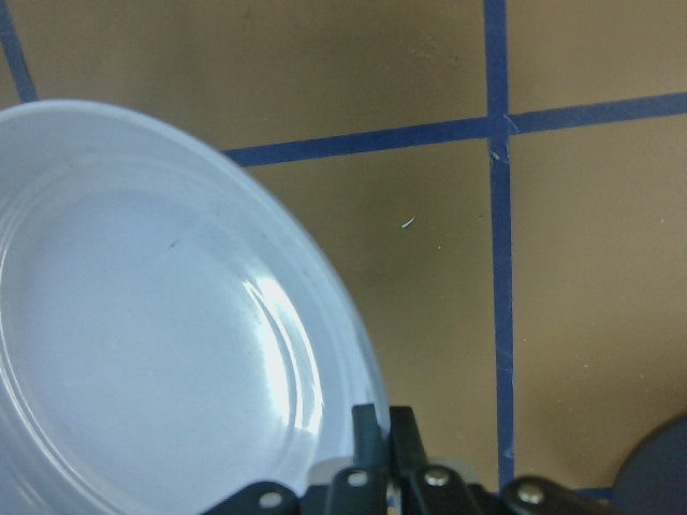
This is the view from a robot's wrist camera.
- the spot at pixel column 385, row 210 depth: 264 mm.
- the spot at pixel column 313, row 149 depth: 256 mm.
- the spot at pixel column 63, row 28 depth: 246 mm.
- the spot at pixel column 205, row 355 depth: 173 mm.
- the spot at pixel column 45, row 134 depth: 148 mm.
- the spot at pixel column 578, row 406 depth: 294 mm.
